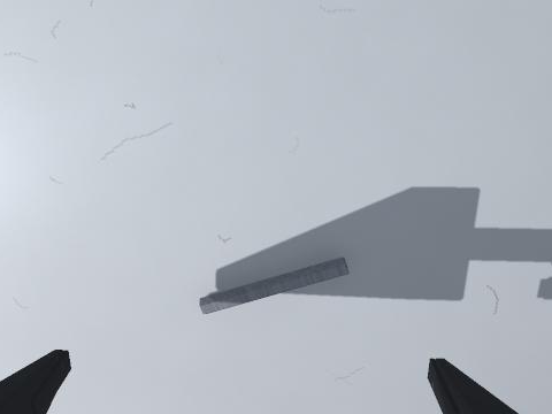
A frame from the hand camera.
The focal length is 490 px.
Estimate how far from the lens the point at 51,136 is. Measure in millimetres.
About 159 mm

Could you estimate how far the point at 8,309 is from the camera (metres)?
About 0.181 m

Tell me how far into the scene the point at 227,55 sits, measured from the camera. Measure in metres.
About 0.149 m

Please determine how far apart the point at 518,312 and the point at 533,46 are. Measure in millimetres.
About 88 mm

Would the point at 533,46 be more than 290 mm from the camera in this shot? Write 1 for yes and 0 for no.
0

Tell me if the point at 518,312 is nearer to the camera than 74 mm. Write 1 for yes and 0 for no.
0

